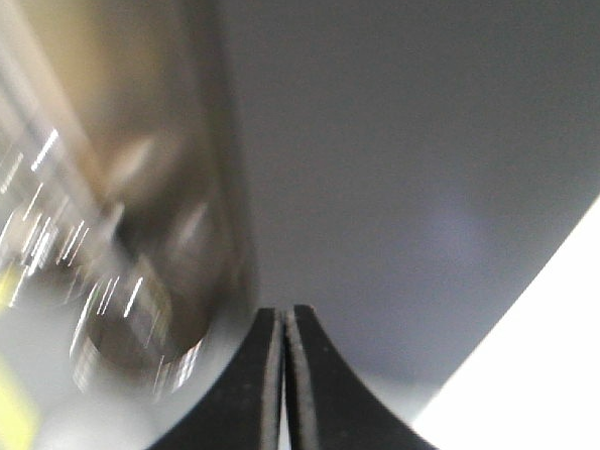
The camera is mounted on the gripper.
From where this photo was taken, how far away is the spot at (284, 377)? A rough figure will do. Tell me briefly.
11 centimetres, roughly.
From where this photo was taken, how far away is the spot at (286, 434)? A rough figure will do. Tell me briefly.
10 centimetres, roughly.
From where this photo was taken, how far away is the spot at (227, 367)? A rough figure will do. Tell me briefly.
8 centimetres, roughly.
